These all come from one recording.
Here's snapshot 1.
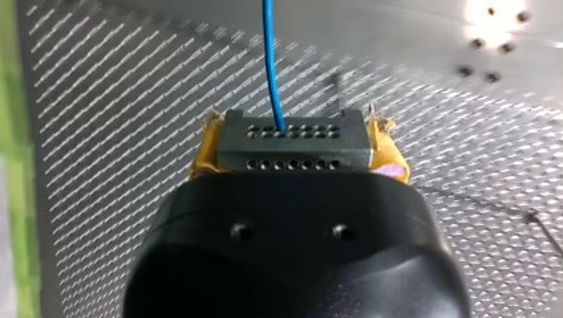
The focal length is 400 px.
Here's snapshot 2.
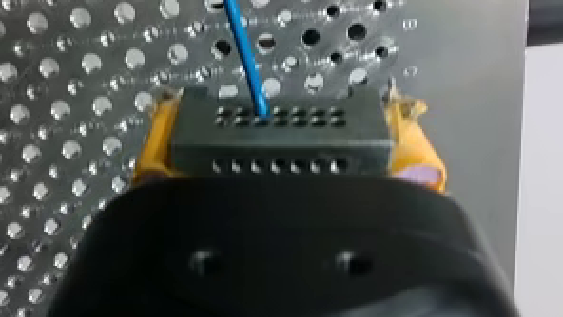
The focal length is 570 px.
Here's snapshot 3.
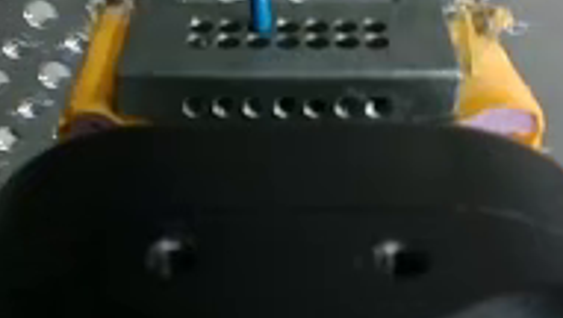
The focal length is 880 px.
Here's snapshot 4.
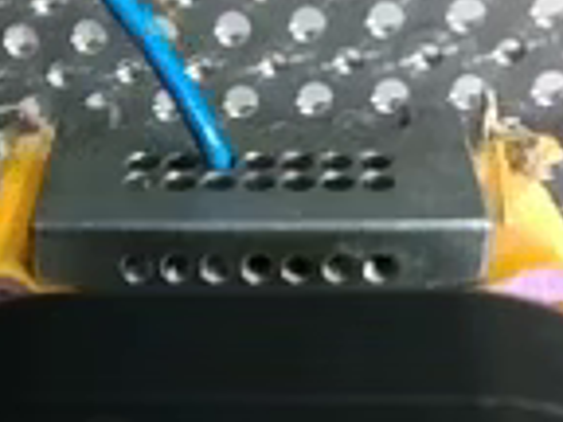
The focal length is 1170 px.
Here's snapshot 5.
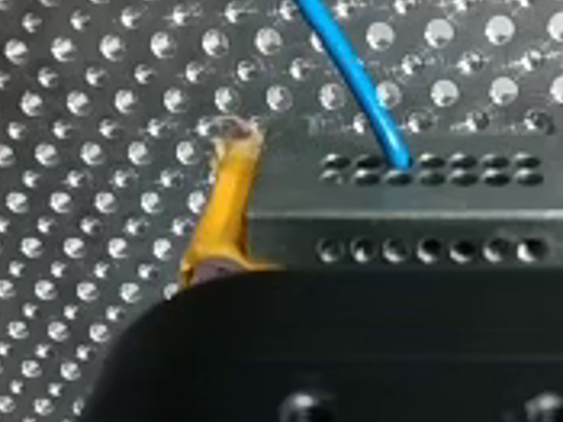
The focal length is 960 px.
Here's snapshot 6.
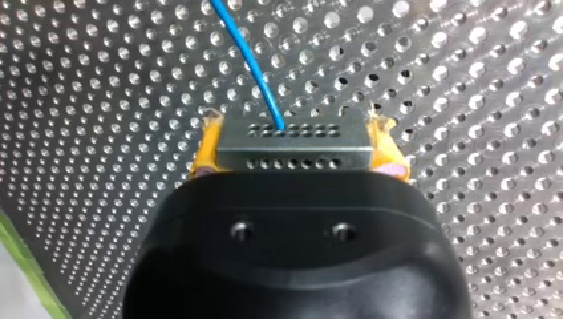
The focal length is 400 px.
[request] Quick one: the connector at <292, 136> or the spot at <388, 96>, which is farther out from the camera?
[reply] The spot at <388, 96>.
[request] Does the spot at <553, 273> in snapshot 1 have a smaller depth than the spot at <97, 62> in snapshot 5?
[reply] No.
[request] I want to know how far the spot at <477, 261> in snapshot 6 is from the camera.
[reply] About 305 millimetres.
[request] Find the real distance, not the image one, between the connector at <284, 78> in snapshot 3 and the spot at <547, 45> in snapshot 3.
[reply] About 170 millimetres.
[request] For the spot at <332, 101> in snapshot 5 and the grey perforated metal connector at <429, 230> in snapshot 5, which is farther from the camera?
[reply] The spot at <332, 101> in snapshot 5.
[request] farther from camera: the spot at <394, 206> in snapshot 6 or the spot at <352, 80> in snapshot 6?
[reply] The spot at <352, 80> in snapshot 6.
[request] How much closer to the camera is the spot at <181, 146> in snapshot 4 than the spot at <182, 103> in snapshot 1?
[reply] 343 millimetres.
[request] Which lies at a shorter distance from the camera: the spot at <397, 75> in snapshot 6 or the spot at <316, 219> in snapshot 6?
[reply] The spot at <316, 219> in snapshot 6.
